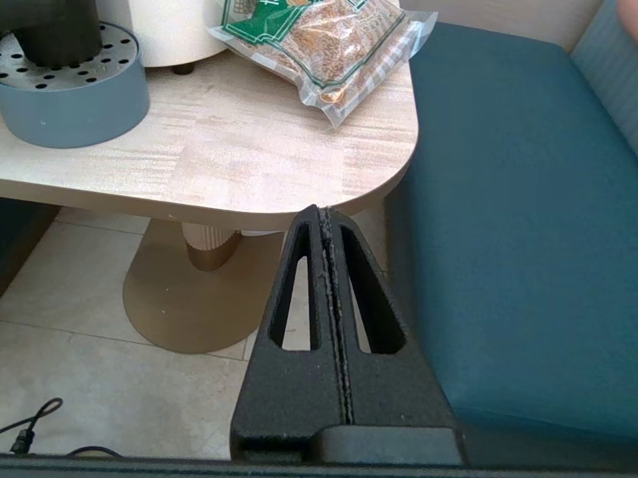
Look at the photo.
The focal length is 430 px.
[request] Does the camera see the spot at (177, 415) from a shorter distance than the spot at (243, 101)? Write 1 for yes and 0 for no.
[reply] 0
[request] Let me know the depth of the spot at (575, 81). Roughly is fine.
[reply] It's roughly 1106 mm from the lens.
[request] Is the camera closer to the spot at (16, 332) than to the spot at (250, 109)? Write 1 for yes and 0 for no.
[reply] 0
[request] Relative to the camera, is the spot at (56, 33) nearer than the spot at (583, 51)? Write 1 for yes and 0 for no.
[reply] 1
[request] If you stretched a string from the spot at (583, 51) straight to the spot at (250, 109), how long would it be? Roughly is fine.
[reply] Around 1269 mm.
